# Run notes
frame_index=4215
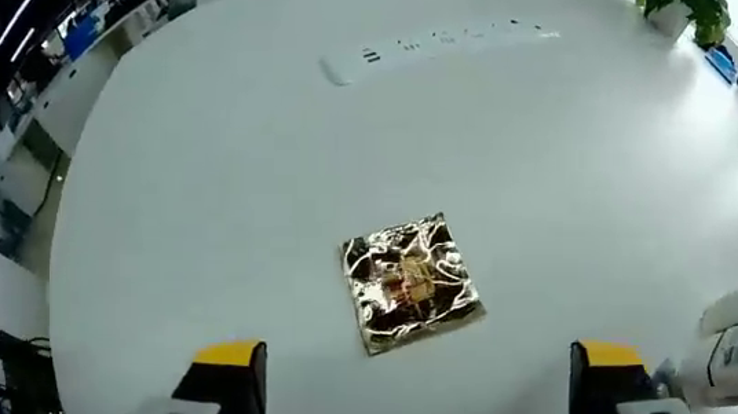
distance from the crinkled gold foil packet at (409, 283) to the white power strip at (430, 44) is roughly 241 mm
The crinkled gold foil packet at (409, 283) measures 65 mm across.
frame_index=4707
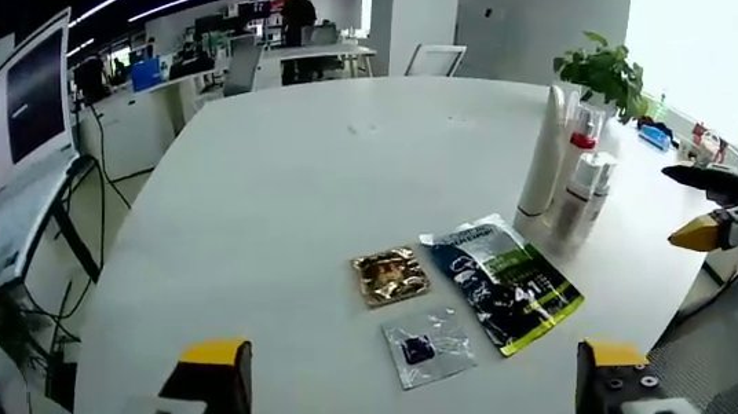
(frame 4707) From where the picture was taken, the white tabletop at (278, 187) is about 392 mm away.
